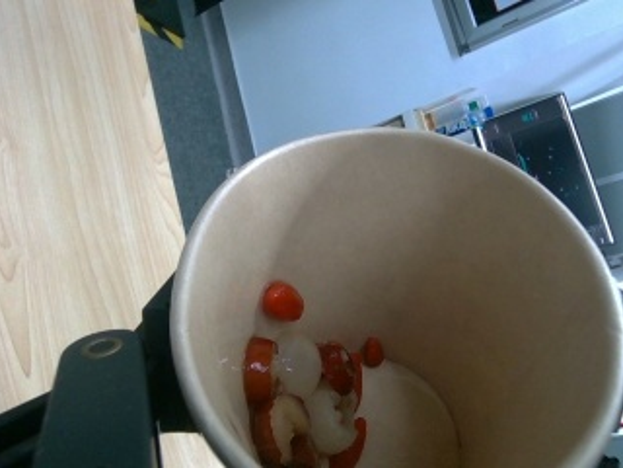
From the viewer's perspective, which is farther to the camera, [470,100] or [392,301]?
[470,100]

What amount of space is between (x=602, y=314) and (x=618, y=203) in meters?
2.04

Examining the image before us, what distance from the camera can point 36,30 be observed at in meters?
0.41

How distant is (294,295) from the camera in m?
0.11

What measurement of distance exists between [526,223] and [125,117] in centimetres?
47.2

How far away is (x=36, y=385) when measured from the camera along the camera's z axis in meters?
0.32

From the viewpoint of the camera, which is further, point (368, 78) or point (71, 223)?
point (368, 78)

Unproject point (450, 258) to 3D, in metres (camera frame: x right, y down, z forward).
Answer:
(0.036, 0.006, 0.107)

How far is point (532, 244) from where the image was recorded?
3.33 inches

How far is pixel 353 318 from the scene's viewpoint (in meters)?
0.13

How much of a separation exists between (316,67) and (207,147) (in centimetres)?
49.4

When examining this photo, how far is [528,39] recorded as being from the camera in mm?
1201

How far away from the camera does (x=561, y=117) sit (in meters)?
1.51

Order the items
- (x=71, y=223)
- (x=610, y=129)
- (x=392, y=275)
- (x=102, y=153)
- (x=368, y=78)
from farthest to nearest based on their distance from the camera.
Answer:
(x=610, y=129), (x=368, y=78), (x=102, y=153), (x=71, y=223), (x=392, y=275)

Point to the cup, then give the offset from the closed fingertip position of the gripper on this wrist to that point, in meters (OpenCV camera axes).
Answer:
(394, 293), offset (0.009, 0.011, 0.015)

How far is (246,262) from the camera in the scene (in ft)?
0.30

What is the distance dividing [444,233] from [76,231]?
0.37m

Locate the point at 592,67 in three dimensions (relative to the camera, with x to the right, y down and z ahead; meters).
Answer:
(0.942, -0.558, 1.350)
